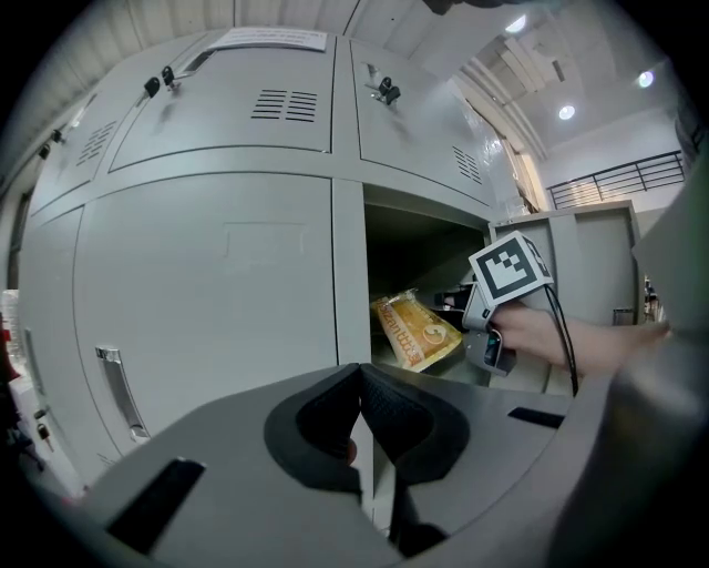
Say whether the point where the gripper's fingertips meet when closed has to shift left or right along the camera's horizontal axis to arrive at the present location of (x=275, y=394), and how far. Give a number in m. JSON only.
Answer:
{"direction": "left", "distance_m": 0.045}

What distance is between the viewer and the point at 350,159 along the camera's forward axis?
0.141m

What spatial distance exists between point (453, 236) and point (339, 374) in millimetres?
387

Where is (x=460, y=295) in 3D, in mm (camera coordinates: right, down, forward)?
(136, 16, 198)

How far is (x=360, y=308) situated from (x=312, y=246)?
63 millimetres

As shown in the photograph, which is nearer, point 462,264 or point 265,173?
point 265,173

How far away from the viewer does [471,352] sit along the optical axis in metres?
0.185

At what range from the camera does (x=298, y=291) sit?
0.120m

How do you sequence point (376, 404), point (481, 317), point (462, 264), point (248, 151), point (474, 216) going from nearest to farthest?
point (376, 404) → point (248, 151) → point (481, 317) → point (474, 216) → point (462, 264)

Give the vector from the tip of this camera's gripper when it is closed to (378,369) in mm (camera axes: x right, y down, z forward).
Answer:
(5, -1, -15)

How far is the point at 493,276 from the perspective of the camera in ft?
0.493

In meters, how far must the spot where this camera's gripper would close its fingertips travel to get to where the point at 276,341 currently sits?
0.067

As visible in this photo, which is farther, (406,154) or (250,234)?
(406,154)

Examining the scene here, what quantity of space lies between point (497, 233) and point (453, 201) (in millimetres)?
121

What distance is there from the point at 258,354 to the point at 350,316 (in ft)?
0.250

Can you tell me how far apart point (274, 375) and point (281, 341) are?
0.093ft

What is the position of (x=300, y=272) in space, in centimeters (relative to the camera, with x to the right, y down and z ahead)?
(-4.1, -0.8, 12.1)

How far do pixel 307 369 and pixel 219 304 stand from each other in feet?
0.266

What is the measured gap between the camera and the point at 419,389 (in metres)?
0.069

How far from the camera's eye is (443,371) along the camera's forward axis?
381 millimetres

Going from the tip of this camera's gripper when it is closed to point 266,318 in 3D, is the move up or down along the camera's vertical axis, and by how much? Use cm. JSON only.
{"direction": "up", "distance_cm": 2.8}

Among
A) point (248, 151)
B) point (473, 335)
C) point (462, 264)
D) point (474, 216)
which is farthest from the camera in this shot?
point (462, 264)

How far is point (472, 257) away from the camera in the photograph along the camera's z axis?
6.71 inches

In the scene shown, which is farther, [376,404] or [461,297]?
[461,297]

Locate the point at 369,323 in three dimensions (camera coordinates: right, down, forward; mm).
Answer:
(11, 34, 140)

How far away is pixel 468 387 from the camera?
66mm

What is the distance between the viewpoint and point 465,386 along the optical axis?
6.7cm
